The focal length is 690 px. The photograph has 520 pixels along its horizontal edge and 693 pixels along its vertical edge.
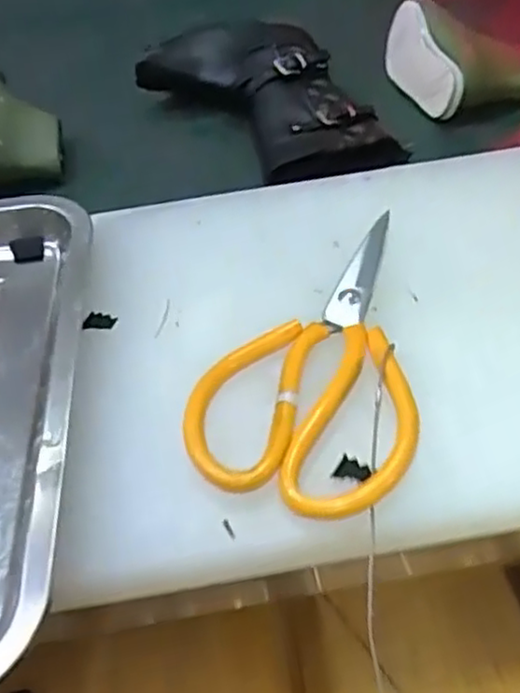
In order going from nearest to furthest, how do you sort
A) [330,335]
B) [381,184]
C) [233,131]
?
[330,335], [381,184], [233,131]

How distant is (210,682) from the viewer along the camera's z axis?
37.8cm

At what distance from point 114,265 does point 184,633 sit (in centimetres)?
22.0

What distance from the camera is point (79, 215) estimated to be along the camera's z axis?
40.8 centimetres

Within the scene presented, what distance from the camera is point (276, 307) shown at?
0.370 metres

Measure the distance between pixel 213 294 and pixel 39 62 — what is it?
553 mm

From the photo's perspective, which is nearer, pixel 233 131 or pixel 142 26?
pixel 233 131

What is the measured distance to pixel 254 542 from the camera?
28.4cm

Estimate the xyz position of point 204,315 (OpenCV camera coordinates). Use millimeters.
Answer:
(-30, -17, 370)

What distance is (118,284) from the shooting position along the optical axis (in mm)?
391

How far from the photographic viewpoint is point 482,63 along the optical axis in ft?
1.784

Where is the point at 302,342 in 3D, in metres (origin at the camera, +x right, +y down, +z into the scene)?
(0.021, -0.002, 0.340)

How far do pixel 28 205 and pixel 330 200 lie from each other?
0.182 metres

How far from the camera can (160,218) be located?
431 millimetres

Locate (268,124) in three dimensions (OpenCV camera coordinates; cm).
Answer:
(0.6, -17.0, 53.1)

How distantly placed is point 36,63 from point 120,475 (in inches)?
25.40

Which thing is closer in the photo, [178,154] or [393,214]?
[393,214]

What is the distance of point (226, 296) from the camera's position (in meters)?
0.379

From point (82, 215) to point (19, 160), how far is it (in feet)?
0.520

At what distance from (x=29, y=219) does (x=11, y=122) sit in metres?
0.168

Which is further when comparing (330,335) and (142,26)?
(142,26)

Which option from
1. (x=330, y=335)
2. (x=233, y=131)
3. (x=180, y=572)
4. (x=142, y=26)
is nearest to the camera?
(x=180, y=572)

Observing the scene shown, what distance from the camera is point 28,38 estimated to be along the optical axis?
2.502 feet
